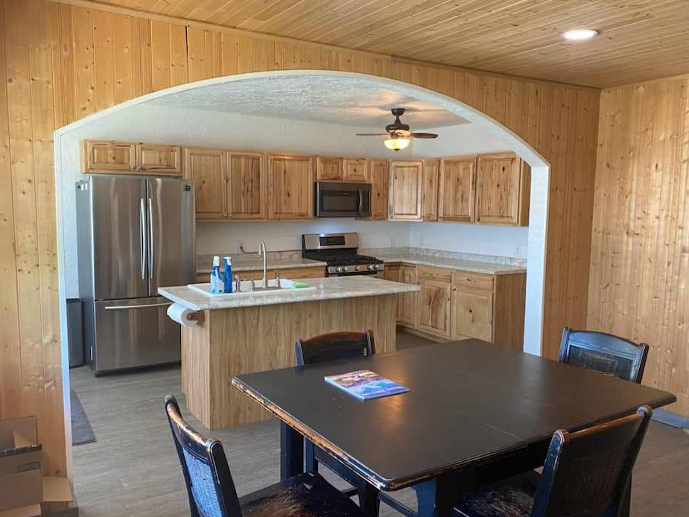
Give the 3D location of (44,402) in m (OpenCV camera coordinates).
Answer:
(-1.45, 0.70, 2.74)

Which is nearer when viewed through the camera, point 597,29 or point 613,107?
point 597,29

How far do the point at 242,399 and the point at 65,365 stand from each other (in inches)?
56.8

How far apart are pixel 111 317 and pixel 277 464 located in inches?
93.3

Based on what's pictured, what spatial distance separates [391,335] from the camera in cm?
460

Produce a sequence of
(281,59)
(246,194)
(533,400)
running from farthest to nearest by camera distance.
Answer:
(246,194) → (281,59) → (533,400)

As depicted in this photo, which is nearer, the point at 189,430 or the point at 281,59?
the point at 189,430

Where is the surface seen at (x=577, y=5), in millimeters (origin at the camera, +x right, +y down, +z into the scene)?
(1094, -1187, 2707)

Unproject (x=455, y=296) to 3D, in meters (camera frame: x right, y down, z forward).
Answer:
(1.19, 0.40, 6.15)

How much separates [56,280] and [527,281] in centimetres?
341

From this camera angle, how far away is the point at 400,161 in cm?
697

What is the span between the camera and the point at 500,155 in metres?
5.82

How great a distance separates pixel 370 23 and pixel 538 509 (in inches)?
93.9

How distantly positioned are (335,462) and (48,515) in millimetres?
1484

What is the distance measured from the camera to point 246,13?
284cm

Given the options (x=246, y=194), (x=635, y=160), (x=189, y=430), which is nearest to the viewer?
(x=189, y=430)

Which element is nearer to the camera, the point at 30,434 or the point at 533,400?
the point at 533,400

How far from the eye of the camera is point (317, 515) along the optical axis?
1917 millimetres

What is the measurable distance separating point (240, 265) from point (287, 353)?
2.22m

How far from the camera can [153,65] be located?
2864 millimetres

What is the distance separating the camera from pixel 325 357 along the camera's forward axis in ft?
8.95

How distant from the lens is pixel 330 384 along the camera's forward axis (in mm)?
2283

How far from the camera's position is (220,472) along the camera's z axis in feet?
5.11
